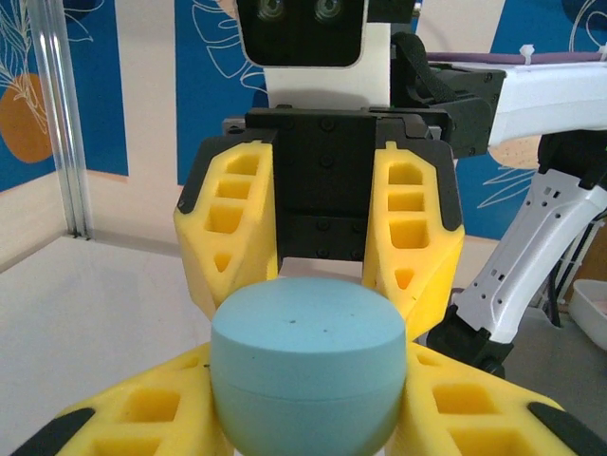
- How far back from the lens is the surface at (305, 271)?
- 0.820 m.
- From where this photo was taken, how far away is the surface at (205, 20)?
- 0.651 m.
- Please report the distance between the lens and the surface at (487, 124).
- 0.239 m.
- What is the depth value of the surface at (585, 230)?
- 0.676 m.
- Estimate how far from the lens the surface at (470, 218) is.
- 0.722 m.
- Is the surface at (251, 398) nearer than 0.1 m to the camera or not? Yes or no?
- Yes.
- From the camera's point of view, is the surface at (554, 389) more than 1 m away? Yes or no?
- No.
